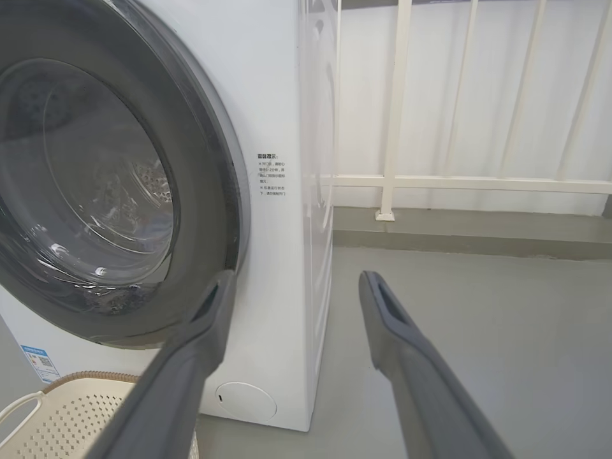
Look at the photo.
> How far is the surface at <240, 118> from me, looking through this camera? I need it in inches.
roughly 12.3 inches
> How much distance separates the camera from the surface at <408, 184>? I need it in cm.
roughly 111.4 centimetres
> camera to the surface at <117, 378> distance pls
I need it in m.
roughly 0.498 metres
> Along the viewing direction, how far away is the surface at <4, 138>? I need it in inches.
roughly 14.9 inches
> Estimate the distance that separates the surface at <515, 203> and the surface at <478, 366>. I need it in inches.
roughly 30.4 inches
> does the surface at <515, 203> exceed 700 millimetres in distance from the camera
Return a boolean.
true
